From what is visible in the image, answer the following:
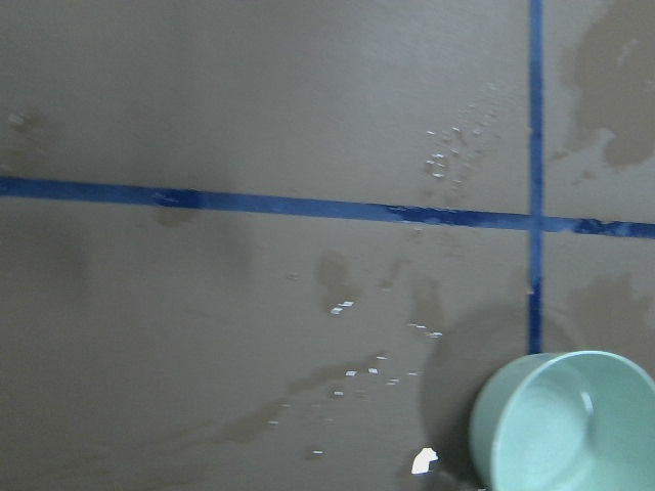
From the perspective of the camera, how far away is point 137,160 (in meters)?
0.259

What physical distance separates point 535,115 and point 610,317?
0.478 feet

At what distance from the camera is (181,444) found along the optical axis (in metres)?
0.262

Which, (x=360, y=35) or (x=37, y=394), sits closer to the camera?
(x=37, y=394)

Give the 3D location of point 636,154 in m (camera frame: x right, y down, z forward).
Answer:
(0.213, -0.065, 0.328)

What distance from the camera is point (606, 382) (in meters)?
0.297

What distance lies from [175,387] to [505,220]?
22.3 cm

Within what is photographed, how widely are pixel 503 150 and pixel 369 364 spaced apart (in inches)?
6.30

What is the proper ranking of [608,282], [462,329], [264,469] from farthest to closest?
1. [608,282]
2. [462,329]
3. [264,469]

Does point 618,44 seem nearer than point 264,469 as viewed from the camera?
No

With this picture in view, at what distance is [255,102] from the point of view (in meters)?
0.273

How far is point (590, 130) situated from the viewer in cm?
32.0

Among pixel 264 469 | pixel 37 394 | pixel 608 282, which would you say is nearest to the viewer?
pixel 37 394

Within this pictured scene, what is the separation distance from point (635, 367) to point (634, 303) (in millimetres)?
70

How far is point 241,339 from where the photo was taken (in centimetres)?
26.9

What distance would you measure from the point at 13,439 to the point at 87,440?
0.036 metres

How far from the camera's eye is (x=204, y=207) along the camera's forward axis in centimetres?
26.6

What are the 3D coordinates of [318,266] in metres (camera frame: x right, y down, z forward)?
(-0.005, 0.011, 0.279)

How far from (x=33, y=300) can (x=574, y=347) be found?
326 millimetres

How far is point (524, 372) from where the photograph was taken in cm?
26.6

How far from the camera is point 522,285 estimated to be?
30.8 centimetres

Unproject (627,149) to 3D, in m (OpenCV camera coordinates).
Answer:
(0.206, -0.068, 0.327)

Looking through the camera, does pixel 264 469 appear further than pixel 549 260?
No
